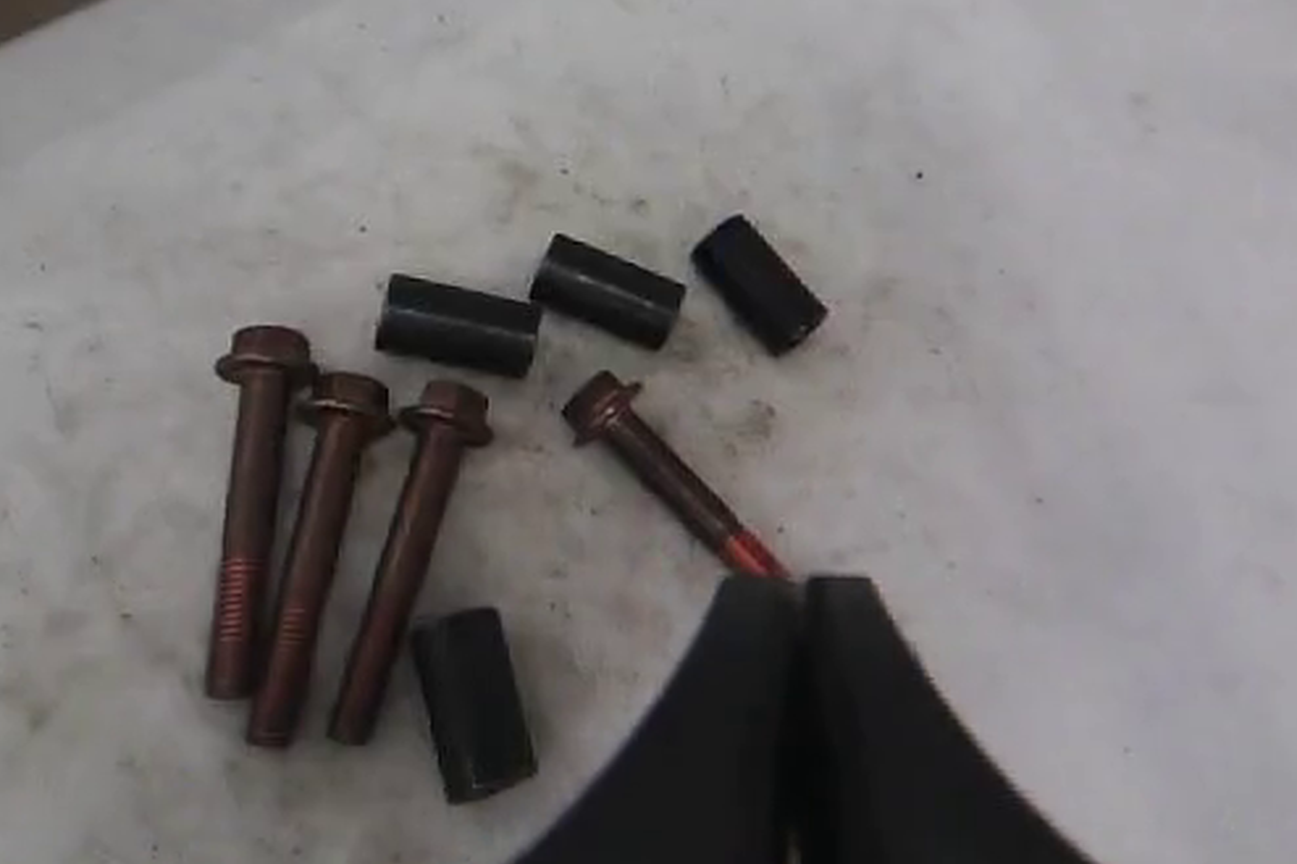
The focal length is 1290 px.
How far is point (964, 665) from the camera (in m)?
0.302
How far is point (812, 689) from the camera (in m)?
0.098
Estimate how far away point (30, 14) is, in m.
0.299
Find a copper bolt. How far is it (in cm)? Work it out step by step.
Location: (342, 408)
Endpoints: (290, 740), (354, 373)
Span in the image = √((354 - 290)² + (740 - 373)²) = 373 px
Real span ≈ 7.3 cm
Distance from the camera = focal length · real span / span in the image = 1290 · 7.3 / 373 = 25.2 cm
